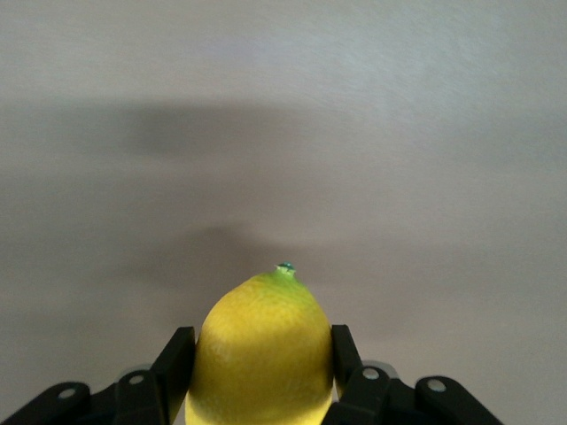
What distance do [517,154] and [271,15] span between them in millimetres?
167

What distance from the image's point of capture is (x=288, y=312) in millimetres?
136

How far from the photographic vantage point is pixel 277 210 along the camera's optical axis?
21.9cm

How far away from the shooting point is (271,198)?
8.55 inches

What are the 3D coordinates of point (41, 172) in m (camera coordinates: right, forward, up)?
(-0.153, 0.213, 0.026)

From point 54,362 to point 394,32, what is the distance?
0.328 metres

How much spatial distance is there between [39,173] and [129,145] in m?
0.062

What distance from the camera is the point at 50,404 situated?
98mm

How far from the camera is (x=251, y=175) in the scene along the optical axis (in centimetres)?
21.2

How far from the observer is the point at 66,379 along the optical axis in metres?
0.265

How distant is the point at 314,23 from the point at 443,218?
14.2 centimetres

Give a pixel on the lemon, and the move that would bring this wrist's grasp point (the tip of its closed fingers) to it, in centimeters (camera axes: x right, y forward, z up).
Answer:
[263,350], offset (0.3, -3.8, 0.9)

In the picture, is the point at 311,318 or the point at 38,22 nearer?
the point at 311,318

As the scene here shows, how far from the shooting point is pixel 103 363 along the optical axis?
261 millimetres

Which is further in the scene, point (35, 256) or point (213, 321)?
point (35, 256)

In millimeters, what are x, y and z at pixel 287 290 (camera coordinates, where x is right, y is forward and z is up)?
(1, 145, -33)

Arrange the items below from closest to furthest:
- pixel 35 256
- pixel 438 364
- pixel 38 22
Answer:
pixel 38 22 < pixel 35 256 < pixel 438 364

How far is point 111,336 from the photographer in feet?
0.828
